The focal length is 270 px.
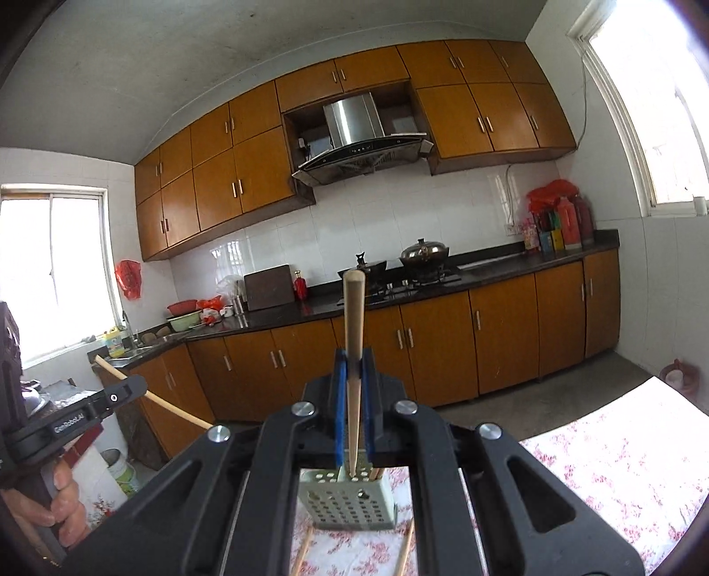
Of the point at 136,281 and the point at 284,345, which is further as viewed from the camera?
the point at 136,281

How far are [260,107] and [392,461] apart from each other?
6.727 feet

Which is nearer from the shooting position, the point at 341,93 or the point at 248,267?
the point at 341,93

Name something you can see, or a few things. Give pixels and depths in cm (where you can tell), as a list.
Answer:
- bucket (118, 474)
- holder (348, 505): 28.0 cm

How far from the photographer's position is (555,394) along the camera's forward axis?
3.805 feet

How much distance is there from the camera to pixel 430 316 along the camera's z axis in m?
1.35

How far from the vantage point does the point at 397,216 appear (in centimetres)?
184.0

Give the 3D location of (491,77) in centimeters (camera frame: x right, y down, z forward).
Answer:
(92.8, -142.2, 123.0)

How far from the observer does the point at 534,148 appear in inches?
50.43

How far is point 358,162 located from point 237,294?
135.8cm

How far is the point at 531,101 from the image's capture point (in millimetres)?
1209

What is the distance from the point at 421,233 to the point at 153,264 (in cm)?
232.6

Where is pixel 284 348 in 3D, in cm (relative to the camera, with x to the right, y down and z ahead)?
(-39.4, 33.8, 151.1)

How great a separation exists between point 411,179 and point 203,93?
1867mm

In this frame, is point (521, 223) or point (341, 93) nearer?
point (341, 93)

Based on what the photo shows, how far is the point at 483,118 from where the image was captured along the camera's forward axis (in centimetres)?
130.7

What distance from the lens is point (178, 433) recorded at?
133.1 centimetres

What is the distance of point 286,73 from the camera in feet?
4.72
